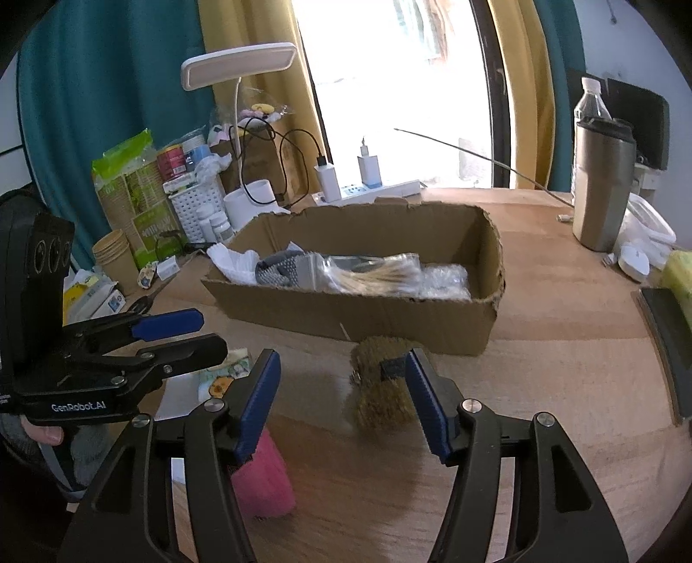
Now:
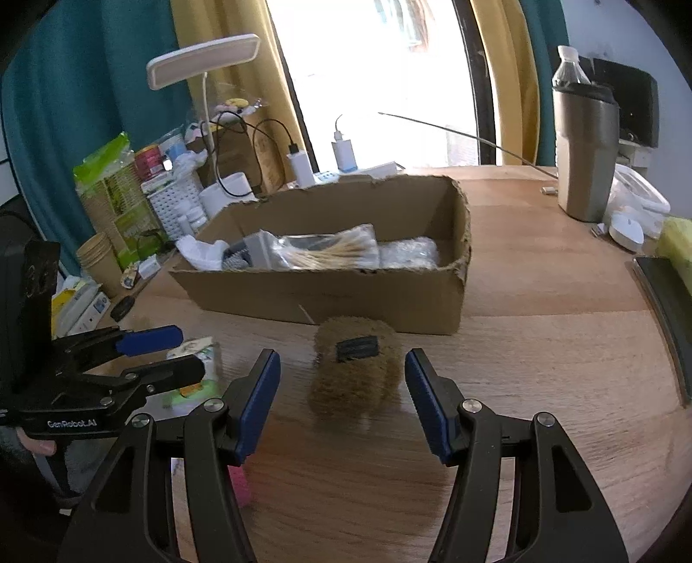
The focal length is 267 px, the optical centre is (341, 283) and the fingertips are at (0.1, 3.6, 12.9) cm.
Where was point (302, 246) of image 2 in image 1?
[347, 267]
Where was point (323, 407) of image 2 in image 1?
[367, 421]
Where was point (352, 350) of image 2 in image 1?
[395, 370]
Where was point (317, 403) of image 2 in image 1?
[362, 417]
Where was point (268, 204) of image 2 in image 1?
[301, 218]
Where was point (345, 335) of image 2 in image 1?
[385, 354]
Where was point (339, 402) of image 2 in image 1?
[383, 417]
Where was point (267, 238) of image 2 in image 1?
[316, 260]
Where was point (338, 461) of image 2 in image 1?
[378, 469]
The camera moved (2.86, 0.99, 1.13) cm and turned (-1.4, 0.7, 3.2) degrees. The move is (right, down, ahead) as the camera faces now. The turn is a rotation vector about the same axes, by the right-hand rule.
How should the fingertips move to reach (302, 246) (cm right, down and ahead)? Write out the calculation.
Match in image 1: (347, 267)
Lens distortion: small
Without the rotation = (347, 267) rotated by (1.4, -0.7, -3.2) degrees = (343, 260)
Parallax in x = 343 − 302 = 41 px
Pixels from centre = 343 − 341 = 2 px
Depth = (focal length × move right − pixels from centre × move ahead) / parallax = (267 × 2.86 − 2 × 1.13) / 41 = (763.62 − 2.26) / 41 = 761.36 / 41 = 18.6 cm
Right of the camera = (x − centre x) × depth / focal length = (302 − 341) × 18.6 / 267 = -2.7 cm
Down from the camera = (y − centre y) × depth / focal length = (246 − 283) × 18.6 / 267 = -2.6 cm
From the fingertips = (right, down, depth) − fingertips = (-2.7, -2.6, 18.6) − (0.1, 3.6, 12.9) = (-2.8, -6.2, 5.7) cm
Between the fingers? no
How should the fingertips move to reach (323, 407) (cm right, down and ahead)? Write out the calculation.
Match in image 1: (367, 421)
Lens distortion: too large to triangulate
Depth by eye ≈ 13.5 cm
Right of the camera ≈ -1.0 cm
Down from the camera ≈ 6.8 cm
From the fingertips = (right, down, depth) − fingertips = (-1.0, 6.8, 13.5) − (0.1, 3.6, 12.9) = (-1.1, 3.2, 0.6) cm
Between the fingers? no
